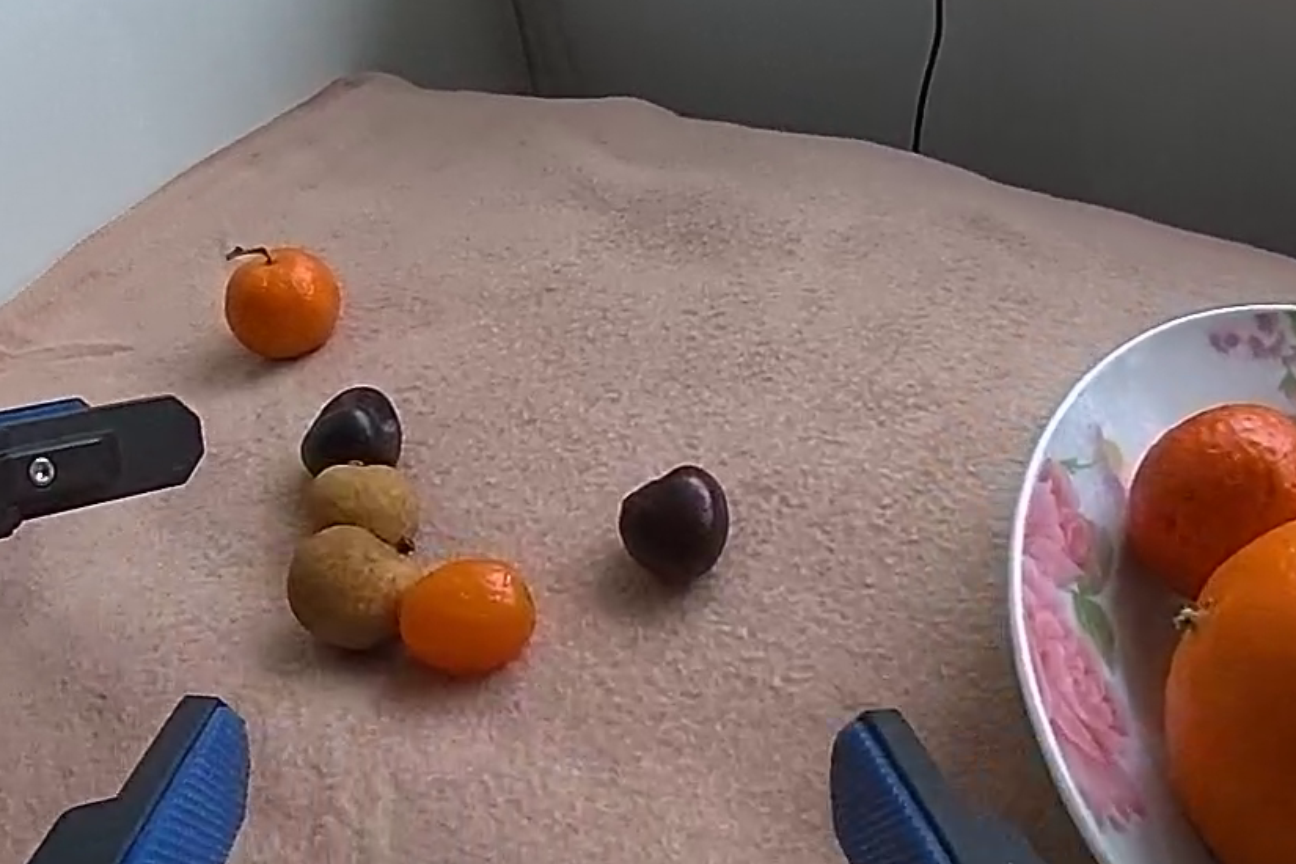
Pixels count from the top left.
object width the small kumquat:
2.9 cm
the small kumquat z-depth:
19.2 cm
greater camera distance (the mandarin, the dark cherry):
the dark cherry
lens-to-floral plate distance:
15.0 cm
